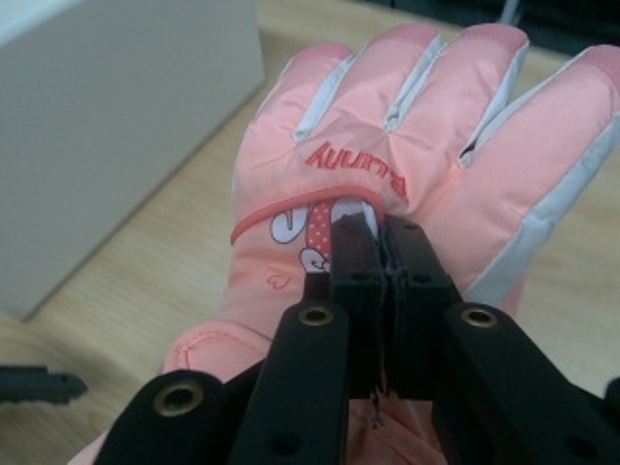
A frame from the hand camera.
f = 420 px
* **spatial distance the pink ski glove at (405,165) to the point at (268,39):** 14.5 in.
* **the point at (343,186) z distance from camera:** 5.0 in.
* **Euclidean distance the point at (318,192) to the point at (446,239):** 1.6 in.
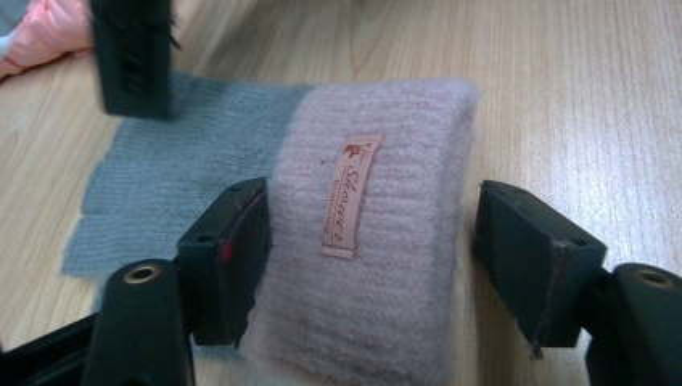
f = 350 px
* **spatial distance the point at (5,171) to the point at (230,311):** 8.9 in.
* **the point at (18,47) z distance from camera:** 8.8 in.
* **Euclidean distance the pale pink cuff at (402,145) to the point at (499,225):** 1.2 in.
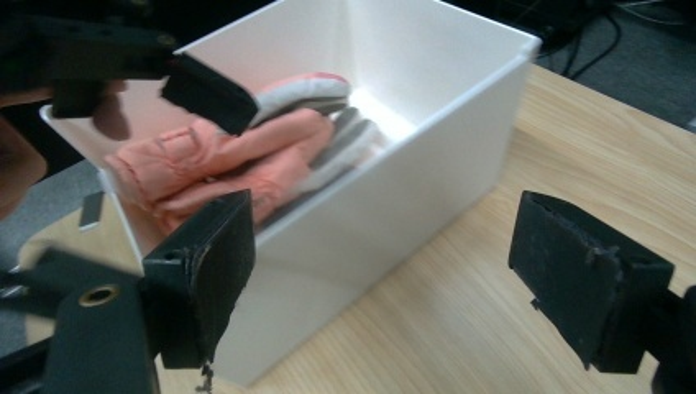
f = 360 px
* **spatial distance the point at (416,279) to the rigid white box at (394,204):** 3.8 in.
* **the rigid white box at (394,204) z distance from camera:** 9.1 in.
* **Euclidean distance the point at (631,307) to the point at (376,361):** 8.9 in.
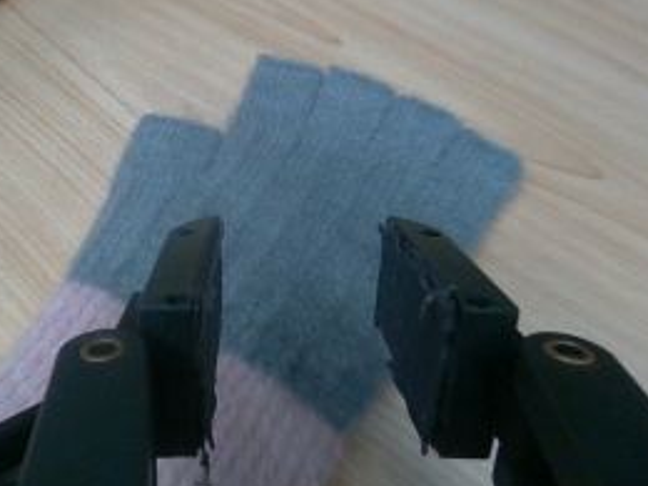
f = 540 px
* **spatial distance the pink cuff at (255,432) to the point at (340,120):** 4.2 in.
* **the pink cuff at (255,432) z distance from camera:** 4.2 in.
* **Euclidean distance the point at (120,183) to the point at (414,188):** 3.6 in.
